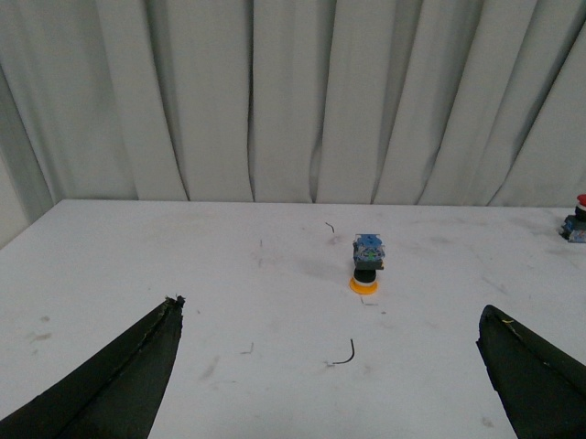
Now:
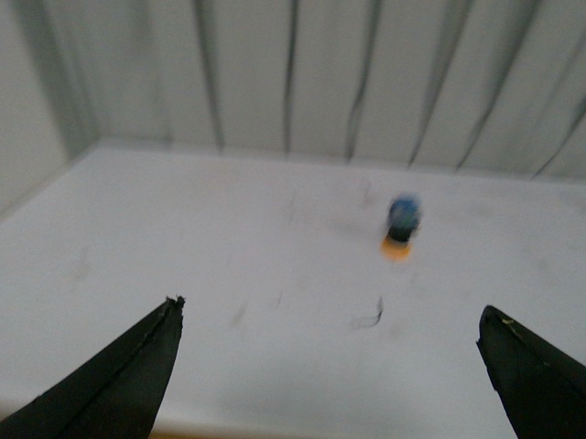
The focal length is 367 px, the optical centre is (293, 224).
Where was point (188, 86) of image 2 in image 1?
[150, 141]
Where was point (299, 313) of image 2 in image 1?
[273, 359]
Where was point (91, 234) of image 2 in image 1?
[52, 295]
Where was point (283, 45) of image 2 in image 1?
[241, 99]
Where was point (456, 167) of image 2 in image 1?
[413, 205]
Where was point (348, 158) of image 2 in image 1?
[312, 200]
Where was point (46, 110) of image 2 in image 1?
[4, 171]
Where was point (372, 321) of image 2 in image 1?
[346, 360]
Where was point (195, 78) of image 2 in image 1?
[157, 133]
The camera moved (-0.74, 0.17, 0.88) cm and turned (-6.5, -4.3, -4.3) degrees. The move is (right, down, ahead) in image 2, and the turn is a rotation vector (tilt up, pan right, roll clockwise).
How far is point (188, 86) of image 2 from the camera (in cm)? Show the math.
In image 1: (150, 141)
Lens distortion: small
Without the rotation = (150, 141) rotated by (6.5, 4.3, 4.3) degrees = (185, 89)
Parallax in x = 185 - 188 = -3 px, too small to triangulate
Depth by eye ~ 59.6 cm
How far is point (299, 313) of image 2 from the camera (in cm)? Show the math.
In image 1: (273, 359)
Lens distortion: small
Without the rotation = (273, 359) rotated by (6.5, 4.3, 4.3) degrees = (293, 312)
Parallax in x = 293 - 299 = -6 px, too small to triangulate
Depth by eye ~ 39.4 cm
